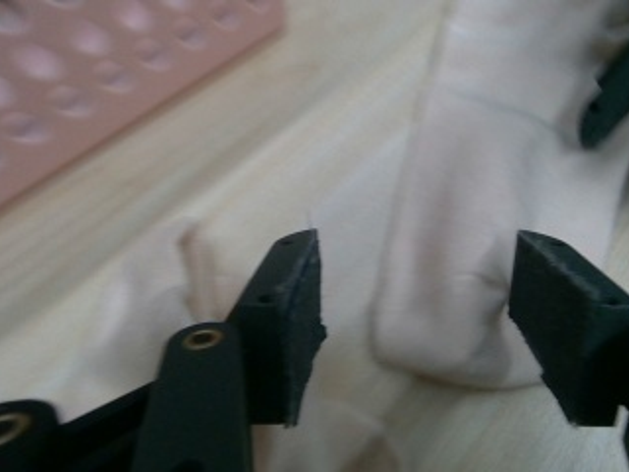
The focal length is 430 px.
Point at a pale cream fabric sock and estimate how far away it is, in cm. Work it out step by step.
Location: (502, 176)
Endpoints: (410, 151), (614, 213)
Span in pixels = sqrt((614 - 410)^2 + (213 - 151)^2) = 213 px
Real span: about 7.3 cm
Distance from the camera = focal length * real span / span in pixels = 430 * 7.3 / 213 = 14.7 cm
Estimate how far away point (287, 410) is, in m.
0.071
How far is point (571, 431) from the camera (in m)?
0.114
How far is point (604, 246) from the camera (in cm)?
13.9
